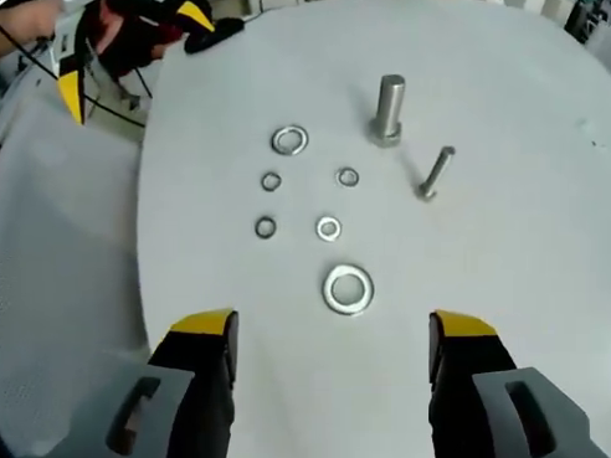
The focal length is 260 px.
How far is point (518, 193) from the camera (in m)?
0.201
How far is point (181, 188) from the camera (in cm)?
22.8
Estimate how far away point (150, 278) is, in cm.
18.7
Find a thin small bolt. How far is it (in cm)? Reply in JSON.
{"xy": [426, 191], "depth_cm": 19.7}
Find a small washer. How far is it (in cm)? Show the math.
Location: (293, 129)
Edge pixels: (272, 140), (307, 140)
Apparent size = 307 - 272 = 35 px
Real size ≈ 3.4 cm
Depth = focal length · real size / apparent size = 260 · 3.4 / 35 = 25.3 cm
